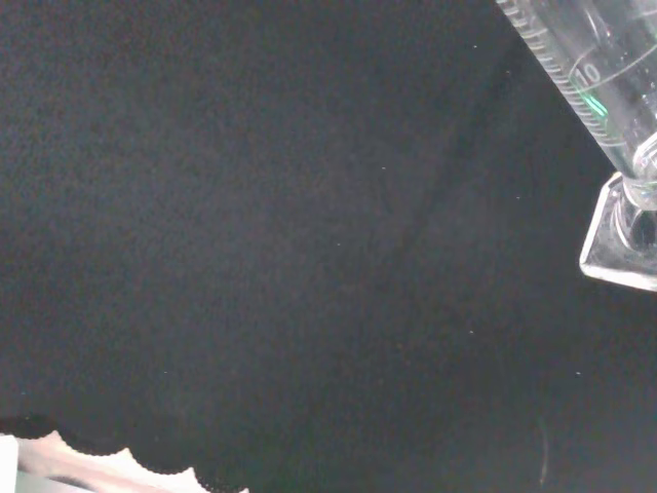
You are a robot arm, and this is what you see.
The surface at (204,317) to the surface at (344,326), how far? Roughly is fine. It's about 3 inches.
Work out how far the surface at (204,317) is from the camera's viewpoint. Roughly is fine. Looks like 12 inches.
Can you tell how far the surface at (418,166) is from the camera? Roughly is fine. Depth: 12 inches.
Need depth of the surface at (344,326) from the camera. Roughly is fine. The camera is 13 inches from the surface at (344,326).
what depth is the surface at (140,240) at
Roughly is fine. I'd estimate 12 inches.
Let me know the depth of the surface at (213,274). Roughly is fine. 12 inches.
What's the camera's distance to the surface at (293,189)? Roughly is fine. It's about 12 inches away.
